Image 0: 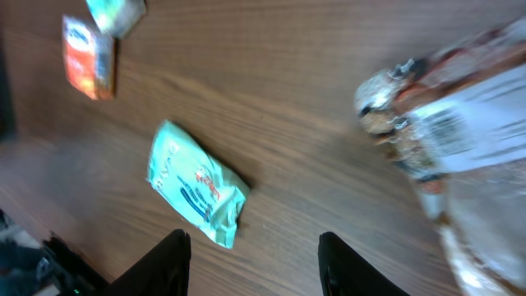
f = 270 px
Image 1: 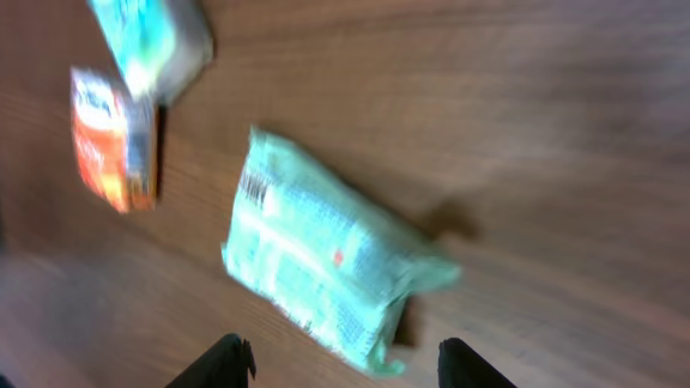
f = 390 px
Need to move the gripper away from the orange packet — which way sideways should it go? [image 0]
Right.

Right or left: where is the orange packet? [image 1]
Left.

